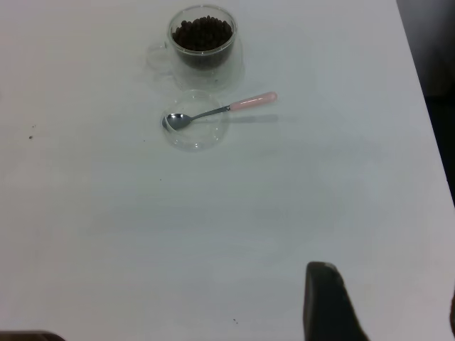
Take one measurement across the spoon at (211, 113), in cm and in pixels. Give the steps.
Physical size ~ 14.3 cm
Endpoints: (168, 123), (276, 99)
Size in pixels = sqrt((276 - 168)**2 + (123 - 99)**2) = 111 px
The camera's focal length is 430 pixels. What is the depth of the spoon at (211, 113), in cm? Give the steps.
Depth = focal length * physical size / size in pixels = 430 * 14.3 / 111 = 55.4 cm
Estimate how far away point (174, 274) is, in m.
0.47
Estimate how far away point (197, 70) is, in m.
0.56
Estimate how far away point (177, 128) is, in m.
0.56
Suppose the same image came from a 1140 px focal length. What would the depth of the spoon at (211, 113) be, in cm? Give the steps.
Depth = focal length * physical size / size in pixels = 1140 * 14.3 / 111 = 146.9 cm
